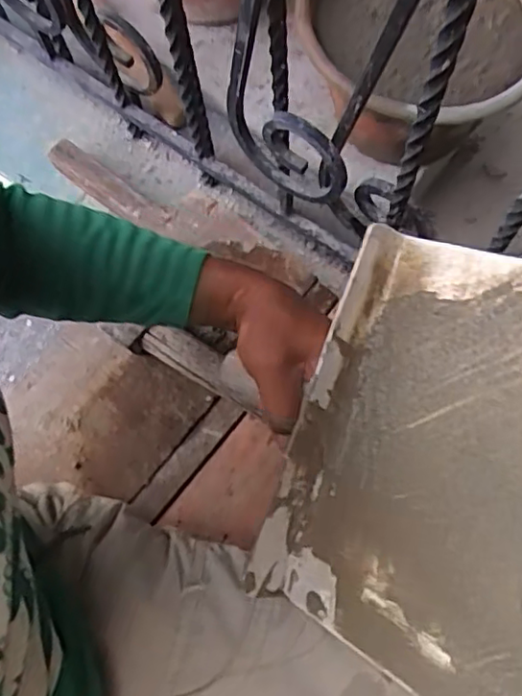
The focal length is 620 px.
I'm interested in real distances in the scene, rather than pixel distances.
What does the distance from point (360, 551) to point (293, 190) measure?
1.070 feet

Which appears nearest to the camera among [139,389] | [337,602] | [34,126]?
[337,602]

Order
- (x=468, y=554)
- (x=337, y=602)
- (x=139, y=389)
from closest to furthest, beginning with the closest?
1. (x=468, y=554)
2. (x=337, y=602)
3. (x=139, y=389)

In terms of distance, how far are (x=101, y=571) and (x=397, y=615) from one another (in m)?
0.203

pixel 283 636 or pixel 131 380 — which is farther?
pixel 131 380

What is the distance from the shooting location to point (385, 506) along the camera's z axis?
1.267 ft

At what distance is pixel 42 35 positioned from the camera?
0.663 m

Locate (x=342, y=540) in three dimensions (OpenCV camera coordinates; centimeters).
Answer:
(5.1, 12.0, 40.2)

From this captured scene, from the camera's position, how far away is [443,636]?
34.7 centimetres

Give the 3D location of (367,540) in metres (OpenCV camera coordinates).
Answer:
(0.065, 0.116, 0.390)

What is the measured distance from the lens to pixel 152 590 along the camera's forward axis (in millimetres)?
444

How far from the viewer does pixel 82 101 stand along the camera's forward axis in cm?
74.5

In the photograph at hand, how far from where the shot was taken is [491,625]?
0.331m

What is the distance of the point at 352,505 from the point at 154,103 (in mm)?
533

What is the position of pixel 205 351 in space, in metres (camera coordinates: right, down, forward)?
(-0.051, 0.002, 0.591)

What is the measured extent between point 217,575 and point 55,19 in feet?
1.794

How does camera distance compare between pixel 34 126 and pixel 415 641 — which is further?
pixel 34 126

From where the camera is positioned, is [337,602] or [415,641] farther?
[337,602]

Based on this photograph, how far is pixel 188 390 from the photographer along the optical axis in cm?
60.9

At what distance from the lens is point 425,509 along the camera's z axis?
14.53 inches

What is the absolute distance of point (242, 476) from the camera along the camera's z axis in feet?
1.934

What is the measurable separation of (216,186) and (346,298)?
375 millimetres

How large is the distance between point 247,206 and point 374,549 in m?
0.427
